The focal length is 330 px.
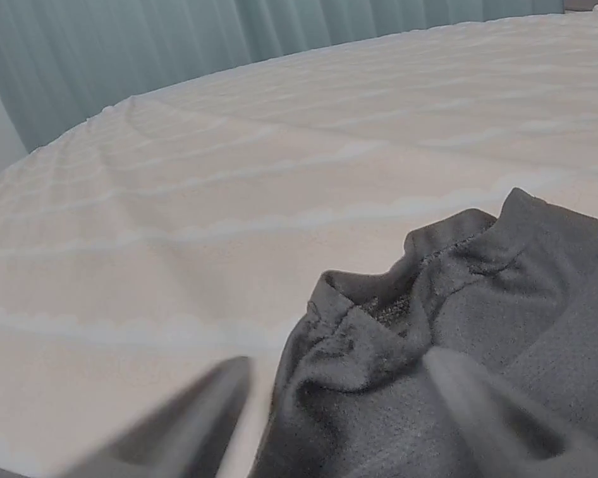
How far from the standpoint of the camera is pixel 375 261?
0.147m

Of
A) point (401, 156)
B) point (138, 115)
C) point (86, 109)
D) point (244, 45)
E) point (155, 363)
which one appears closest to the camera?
point (155, 363)

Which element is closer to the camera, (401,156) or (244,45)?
(401,156)

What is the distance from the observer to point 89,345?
15.0cm

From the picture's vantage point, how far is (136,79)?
4.449ft

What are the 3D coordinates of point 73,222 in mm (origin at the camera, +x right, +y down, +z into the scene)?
(-212, -9, 277)

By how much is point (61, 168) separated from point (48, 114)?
1.635 meters

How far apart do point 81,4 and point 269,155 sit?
1.662 meters

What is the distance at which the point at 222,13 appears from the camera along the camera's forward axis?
1.097 meters

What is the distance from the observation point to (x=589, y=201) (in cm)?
12.9

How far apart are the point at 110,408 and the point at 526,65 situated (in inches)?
19.50

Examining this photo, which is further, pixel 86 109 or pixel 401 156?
pixel 86 109

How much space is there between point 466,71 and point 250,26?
106.1 cm

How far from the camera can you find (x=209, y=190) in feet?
0.816

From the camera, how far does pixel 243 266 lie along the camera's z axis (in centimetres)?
16.9

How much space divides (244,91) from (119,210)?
369mm

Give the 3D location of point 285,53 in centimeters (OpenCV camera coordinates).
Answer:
(-6.3, -72.2, 115.9)

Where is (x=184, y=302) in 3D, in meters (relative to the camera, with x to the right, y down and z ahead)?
(-0.056, 0.032, 0.158)

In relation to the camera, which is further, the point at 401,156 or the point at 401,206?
the point at 401,156

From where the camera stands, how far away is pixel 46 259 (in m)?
0.234

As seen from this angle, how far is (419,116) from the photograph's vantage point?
0.262 metres

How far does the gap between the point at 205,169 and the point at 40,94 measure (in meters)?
1.974

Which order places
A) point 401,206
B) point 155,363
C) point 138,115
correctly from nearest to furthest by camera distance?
point 155,363
point 401,206
point 138,115
